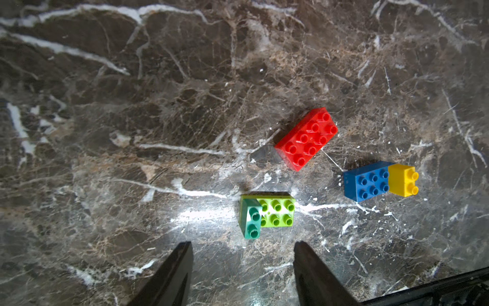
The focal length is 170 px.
Would someone who claims the blue brick located at (x=365, y=180) lies right of the image centre be mistaken?
=> No
From the camera's viewpoint, would 'go right of the lime-green studded plastic brick located at (x=277, y=205)' be a good hint for finding the blue brick located at (x=365, y=180)?
=> Yes
Does a rightward nudge carry the yellow brick located at (x=403, y=174) toward the centre or away from the centre of the image?
=> Away from the centre
Which object has less sideways clearance from the picture's right border, the yellow brick located at (x=403, y=174) or the lime-green studded plastic brick located at (x=277, y=205)?
=> The yellow brick
